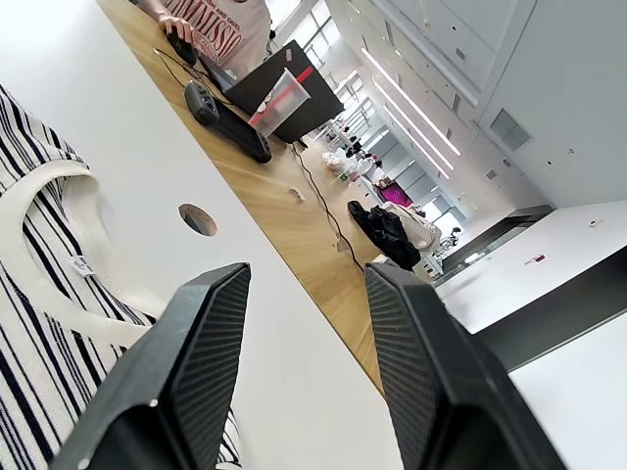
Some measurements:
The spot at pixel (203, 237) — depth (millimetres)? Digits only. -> 329
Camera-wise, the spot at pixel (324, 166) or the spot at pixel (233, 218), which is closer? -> spot at pixel (233, 218)
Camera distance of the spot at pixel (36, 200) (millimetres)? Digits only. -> 197
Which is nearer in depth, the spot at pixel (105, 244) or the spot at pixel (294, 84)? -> spot at pixel (105, 244)
